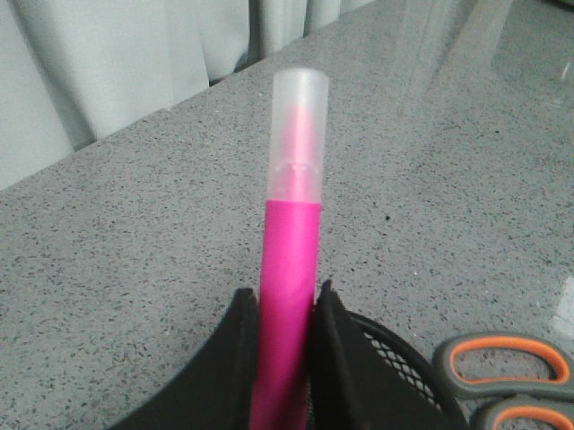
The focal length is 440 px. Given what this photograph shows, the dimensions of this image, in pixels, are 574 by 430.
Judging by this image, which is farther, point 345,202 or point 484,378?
point 345,202

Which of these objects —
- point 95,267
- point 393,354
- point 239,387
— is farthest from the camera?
point 95,267

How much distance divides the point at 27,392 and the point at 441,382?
0.642 feet

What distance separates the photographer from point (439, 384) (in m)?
0.140

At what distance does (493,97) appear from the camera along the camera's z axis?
47.2 cm

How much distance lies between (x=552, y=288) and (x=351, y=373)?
27.1 centimetres

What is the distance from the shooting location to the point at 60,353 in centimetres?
23.4

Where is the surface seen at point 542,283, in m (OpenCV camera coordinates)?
(0.168, 0.057, 0.294)

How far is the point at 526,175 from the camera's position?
378 mm

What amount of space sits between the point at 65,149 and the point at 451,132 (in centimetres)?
33.6

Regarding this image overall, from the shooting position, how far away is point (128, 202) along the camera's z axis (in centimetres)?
31.8

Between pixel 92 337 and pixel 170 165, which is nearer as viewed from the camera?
pixel 92 337

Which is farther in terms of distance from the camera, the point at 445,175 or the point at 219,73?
the point at 219,73

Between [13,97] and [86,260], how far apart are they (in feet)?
0.393

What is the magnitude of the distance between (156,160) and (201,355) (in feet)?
0.958

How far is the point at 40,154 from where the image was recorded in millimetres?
332

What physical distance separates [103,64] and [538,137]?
390 millimetres

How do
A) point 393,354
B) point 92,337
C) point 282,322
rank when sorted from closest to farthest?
point 282,322
point 393,354
point 92,337

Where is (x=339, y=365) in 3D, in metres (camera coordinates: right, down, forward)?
(0.009, 0.030, 0.079)

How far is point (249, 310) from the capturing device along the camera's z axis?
9.8cm

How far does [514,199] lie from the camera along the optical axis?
35.4 centimetres

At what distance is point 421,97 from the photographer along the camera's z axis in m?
0.462

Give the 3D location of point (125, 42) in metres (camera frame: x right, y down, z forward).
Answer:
(-0.125, -0.119, 0.342)
